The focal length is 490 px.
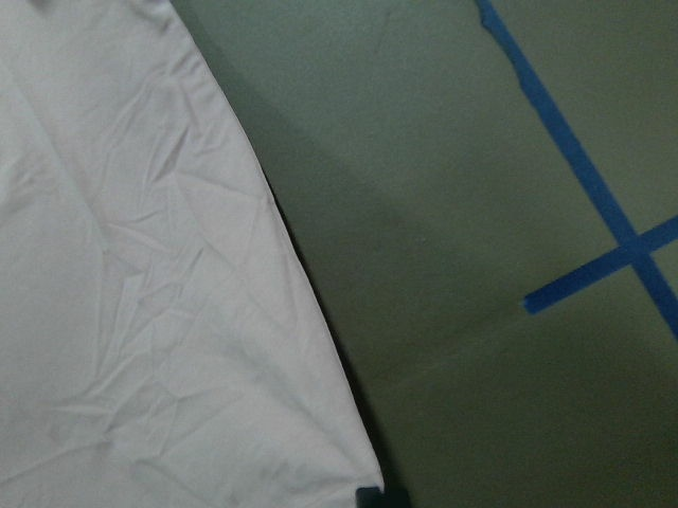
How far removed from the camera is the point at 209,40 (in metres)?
0.281

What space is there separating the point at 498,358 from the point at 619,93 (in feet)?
0.461

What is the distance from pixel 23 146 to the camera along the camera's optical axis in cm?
29.9

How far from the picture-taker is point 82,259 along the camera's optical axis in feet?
0.938

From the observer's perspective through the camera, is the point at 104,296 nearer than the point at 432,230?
No

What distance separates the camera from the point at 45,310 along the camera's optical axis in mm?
288

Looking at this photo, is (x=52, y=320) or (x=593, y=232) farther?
(x=52, y=320)

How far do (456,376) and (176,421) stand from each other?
150mm

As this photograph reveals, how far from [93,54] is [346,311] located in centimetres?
21.8

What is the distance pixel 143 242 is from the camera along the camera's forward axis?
0.279m

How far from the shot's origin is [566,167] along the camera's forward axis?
0.238 metres

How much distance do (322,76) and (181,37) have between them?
90 mm

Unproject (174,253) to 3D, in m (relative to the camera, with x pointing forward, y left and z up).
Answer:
(0.274, 0.093, -0.001)

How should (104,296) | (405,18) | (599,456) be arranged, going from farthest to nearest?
1. (104,296)
2. (405,18)
3. (599,456)

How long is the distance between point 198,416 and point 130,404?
0.043 m

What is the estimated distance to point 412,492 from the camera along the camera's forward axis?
0.241m

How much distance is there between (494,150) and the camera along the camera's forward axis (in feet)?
0.806

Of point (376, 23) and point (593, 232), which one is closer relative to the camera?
point (593, 232)

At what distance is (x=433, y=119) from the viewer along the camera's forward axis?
25.3cm

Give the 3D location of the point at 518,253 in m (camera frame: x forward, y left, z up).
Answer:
(0.240, -0.087, -0.001)

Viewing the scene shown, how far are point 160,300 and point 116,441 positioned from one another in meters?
0.083

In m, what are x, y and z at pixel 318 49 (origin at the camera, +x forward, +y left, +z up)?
(0.268, 0.012, 0.111)

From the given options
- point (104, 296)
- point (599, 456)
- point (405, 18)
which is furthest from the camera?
point (104, 296)
